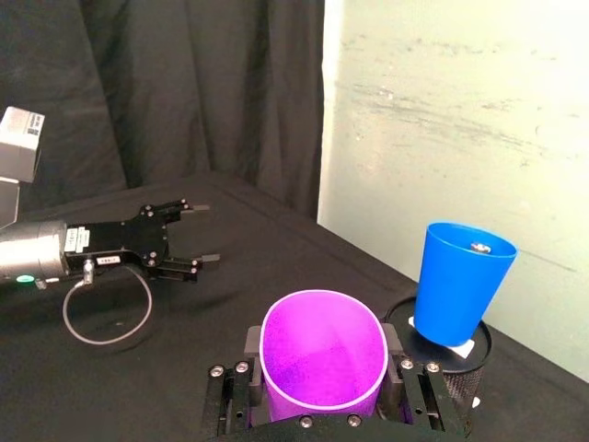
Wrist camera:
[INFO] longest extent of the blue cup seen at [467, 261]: 3.7 inches
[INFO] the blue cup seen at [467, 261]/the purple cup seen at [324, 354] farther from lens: the blue cup
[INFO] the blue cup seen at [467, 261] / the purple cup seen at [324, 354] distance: 5.1 inches
